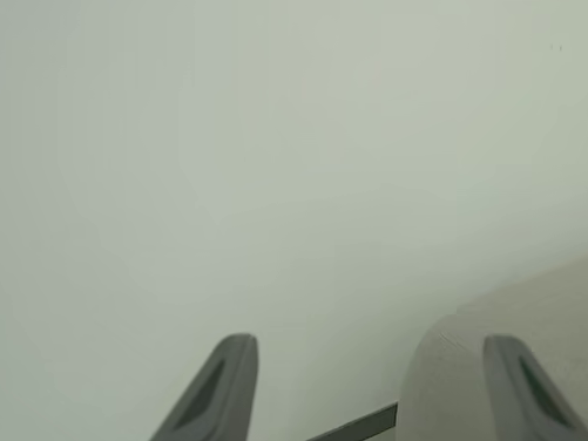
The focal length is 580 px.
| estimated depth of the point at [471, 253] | 970 mm |
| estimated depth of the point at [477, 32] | 850 mm |
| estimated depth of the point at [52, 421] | 728 mm |
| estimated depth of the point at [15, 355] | 694 mm |
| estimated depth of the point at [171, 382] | 783 mm |
